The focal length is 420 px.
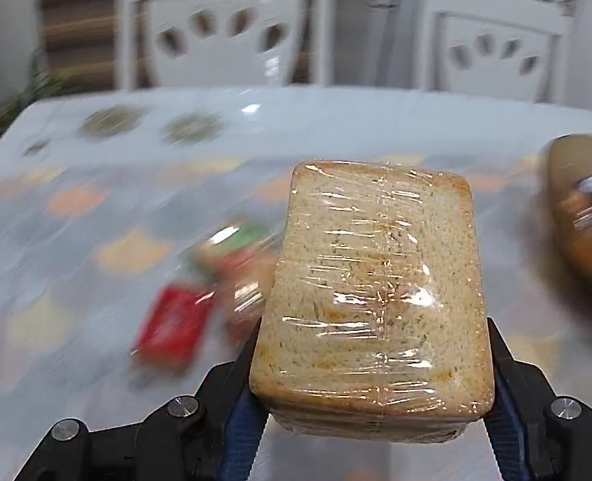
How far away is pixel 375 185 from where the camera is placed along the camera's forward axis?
118mm

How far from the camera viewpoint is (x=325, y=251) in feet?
0.347

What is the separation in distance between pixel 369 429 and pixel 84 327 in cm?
21.8

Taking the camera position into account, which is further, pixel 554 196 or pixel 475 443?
pixel 554 196

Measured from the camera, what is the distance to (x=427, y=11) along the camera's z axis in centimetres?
60.0

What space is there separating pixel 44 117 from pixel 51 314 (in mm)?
357

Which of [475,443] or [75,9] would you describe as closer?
[475,443]

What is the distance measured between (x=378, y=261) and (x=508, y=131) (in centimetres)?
50.6

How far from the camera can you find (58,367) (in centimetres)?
22.1

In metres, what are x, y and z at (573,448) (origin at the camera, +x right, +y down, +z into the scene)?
(0.048, 0.039, 0.056)

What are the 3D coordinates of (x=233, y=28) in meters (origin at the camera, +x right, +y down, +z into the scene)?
(-0.116, -0.345, 0.624)

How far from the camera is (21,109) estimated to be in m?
1.443

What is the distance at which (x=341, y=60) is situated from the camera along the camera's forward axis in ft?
4.435

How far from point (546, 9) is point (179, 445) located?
894mm

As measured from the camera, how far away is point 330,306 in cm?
9.7

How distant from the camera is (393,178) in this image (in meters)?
0.120

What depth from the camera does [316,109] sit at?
0.501m

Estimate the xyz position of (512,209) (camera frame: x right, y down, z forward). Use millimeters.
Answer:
(200, -28, 349)

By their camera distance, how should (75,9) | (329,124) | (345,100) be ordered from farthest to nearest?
(75,9) → (345,100) → (329,124)

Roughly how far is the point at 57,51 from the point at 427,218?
6.118 ft

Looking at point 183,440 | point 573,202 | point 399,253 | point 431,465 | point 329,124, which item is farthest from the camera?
point 329,124

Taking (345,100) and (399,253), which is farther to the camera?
(345,100)

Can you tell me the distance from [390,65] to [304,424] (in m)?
1.141
